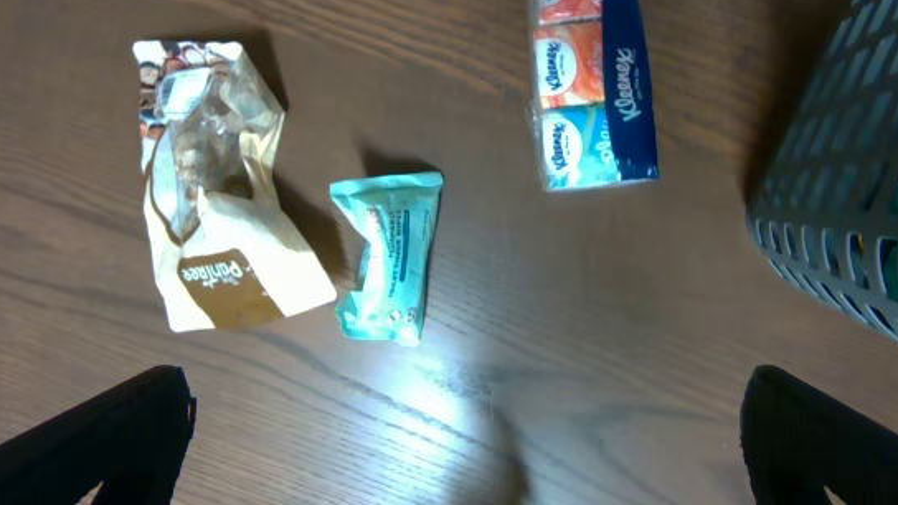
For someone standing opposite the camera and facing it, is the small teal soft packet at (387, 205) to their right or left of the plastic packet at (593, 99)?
Right.

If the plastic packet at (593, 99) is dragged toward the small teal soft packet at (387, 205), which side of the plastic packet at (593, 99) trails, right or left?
Right.

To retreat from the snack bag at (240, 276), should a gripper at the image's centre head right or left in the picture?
Right.

